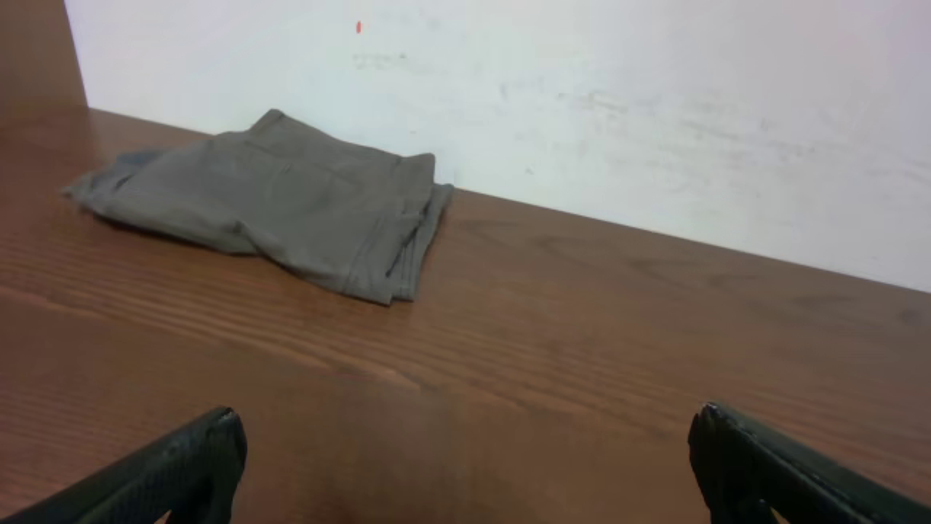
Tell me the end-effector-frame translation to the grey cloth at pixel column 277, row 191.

17.5 centimetres to the left, then 5.8 centimetres down, then 34.3 centimetres forward

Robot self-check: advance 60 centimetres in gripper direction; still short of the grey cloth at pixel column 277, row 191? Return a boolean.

False

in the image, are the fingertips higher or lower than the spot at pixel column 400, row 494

Higher

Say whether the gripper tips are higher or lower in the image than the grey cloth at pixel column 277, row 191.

Lower

